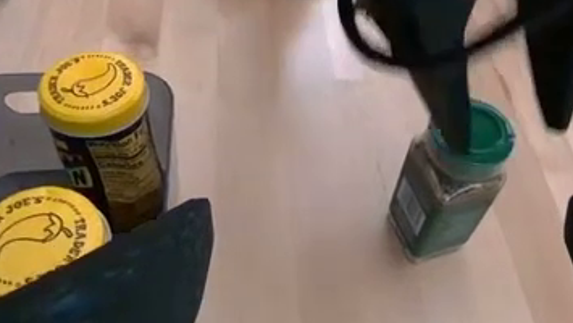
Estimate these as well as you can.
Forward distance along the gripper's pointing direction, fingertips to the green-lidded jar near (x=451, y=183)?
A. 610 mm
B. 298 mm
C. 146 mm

C

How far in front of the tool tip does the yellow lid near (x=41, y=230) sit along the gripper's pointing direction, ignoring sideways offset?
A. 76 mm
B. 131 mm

A

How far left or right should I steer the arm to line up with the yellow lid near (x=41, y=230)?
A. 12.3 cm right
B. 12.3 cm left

B

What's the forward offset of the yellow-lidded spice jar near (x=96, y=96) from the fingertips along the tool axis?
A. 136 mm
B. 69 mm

A

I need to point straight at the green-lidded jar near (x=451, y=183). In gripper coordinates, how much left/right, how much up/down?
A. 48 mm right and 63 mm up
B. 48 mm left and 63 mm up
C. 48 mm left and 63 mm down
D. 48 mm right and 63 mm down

D

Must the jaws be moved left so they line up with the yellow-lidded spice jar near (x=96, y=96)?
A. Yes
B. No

A

